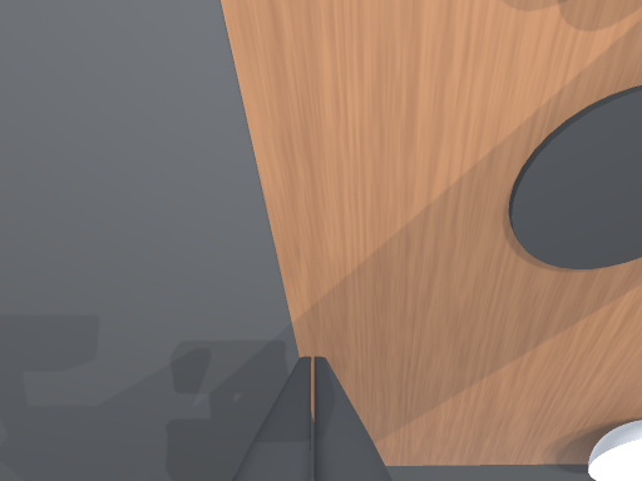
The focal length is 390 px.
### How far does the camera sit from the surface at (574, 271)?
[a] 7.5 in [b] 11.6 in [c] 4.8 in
[a] 7.5 in

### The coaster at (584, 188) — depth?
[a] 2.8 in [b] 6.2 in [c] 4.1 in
[b] 6.2 in

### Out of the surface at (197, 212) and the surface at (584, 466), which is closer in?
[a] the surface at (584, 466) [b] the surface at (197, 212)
[b] the surface at (197, 212)

